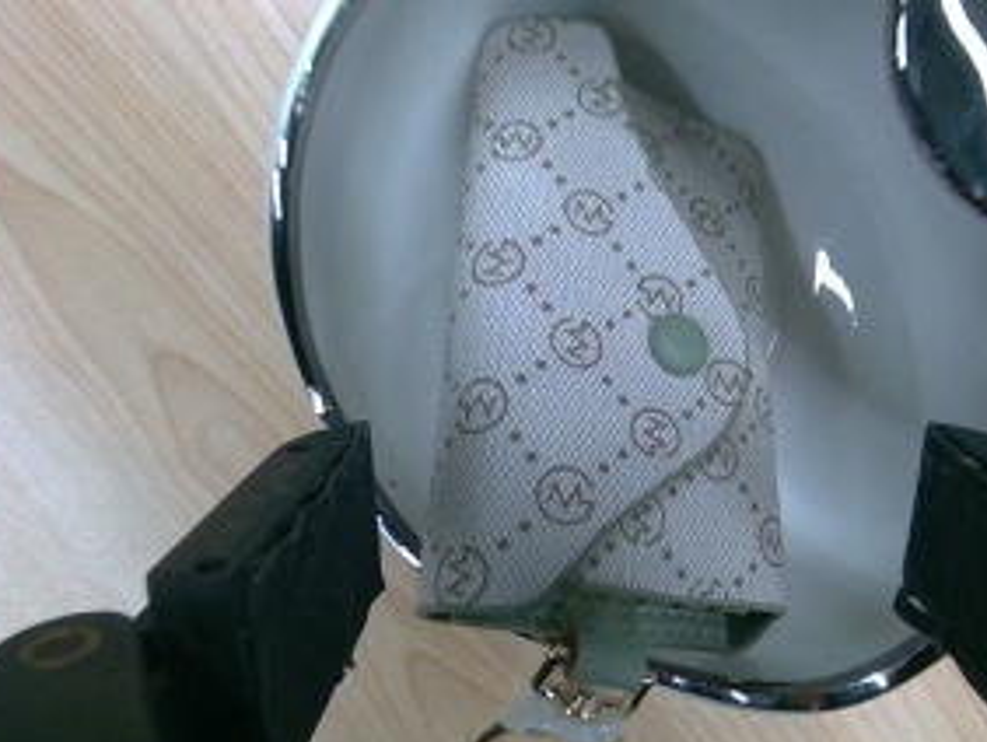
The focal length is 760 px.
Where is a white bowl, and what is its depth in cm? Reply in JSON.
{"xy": [985, 145], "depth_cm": 8.0}
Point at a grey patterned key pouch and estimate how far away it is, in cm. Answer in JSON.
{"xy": [603, 540], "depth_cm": 11.4}
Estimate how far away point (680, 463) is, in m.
0.116
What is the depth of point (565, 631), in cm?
12.2
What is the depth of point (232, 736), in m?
0.066
